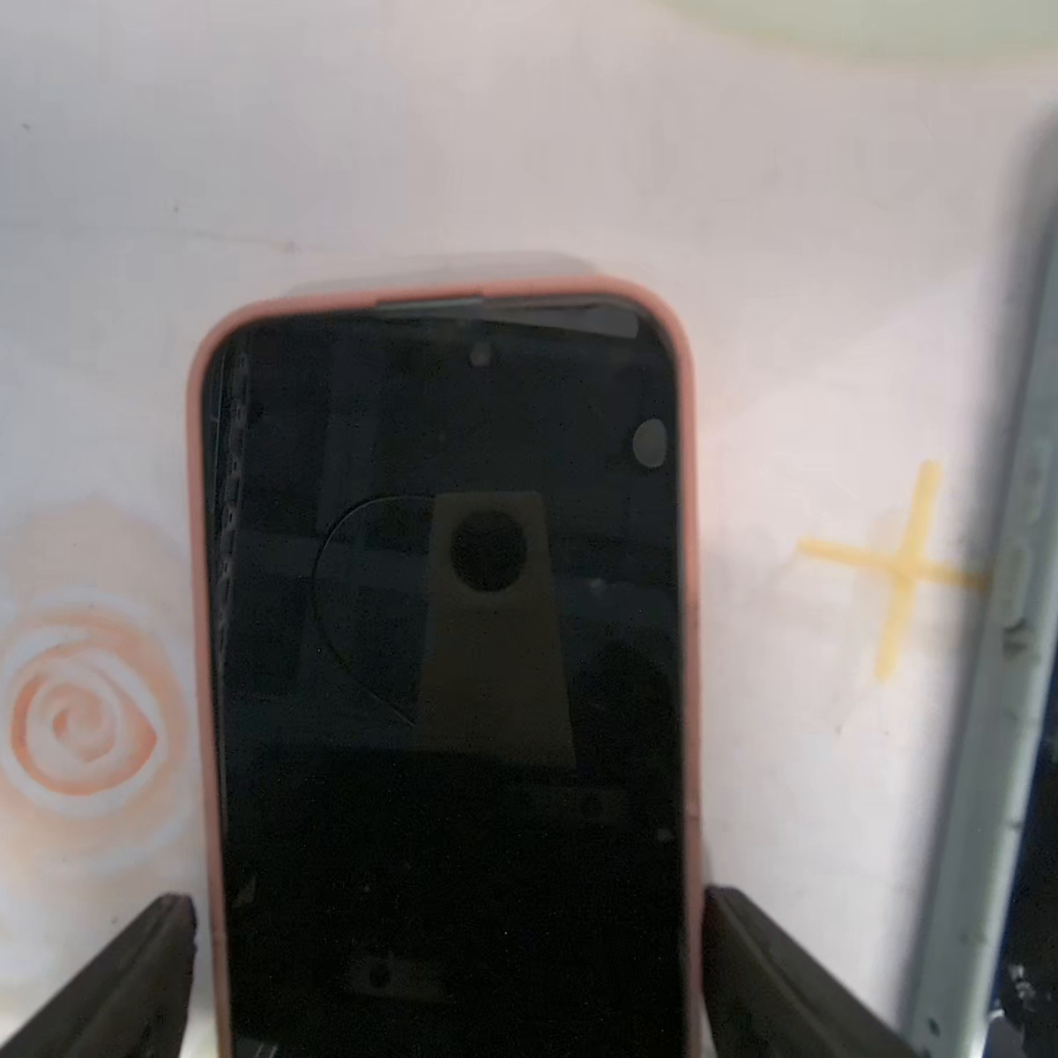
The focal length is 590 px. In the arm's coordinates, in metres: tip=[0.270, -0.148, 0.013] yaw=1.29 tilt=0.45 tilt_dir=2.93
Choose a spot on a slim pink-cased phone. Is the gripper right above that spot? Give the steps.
Slim pink-cased phone: pixel (579, 284)
Going straight down, the gripper lands at: (445, 902)
Offset right in the picture ≈ 0.021 m
Offset up in the picture ≈ 0.092 m
Picture right, in the arm's axes = (cos(yaw), sin(yaw)) = (cos(1.29), sin(1.29)) = (0.277, 0.961)
Picture up, in the arm's axes = (-sin(yaw), cos(yaw)) = (-0.961, 0.277)
Move = offset right * picture right + offset up * picture up = 0.021 * (0.277, 0.961) + 0.092 * (-0.961, 0.277) = (-0.083, 0.046) m
Target = tip + move = (0.270, -0.148) + (-0.083, 0.046) = (0.187, -0.102) m
Length of the move = sqrt((-0.083)^2 + 0.046^2) = 0.095 m
Lined up (within 0.02 m)? 0.095 >= 0.02, so no
